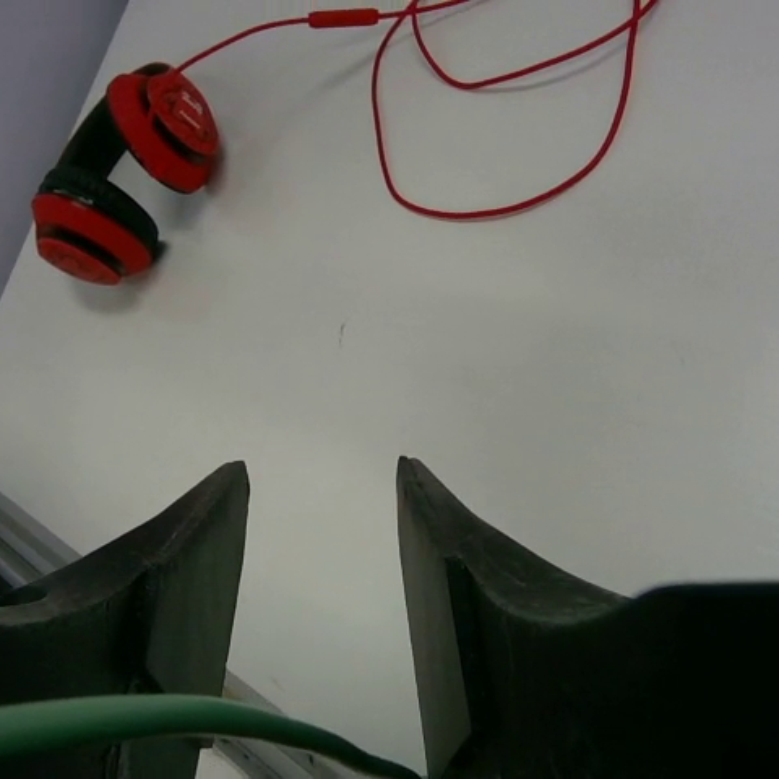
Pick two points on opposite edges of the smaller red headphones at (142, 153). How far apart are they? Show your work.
Actual size ≈ 15.7 cm
Edges: (64, 270), (191, 82)
Size in the image = √((191 - 64)² + (270 - 82)²) = 227 px
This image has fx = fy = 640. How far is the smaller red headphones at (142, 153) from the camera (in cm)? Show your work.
Depth = focal length × actual size / size in the image = 640 × 15.7 / 227 = 44.3 cm
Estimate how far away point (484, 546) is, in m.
0.09
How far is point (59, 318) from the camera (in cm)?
54.0
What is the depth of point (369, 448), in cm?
31.8
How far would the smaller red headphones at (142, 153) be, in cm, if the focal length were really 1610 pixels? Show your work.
Depth = focal length × actual size / size in the image = 1610 × 15.7 / 227 = 111.4 cm
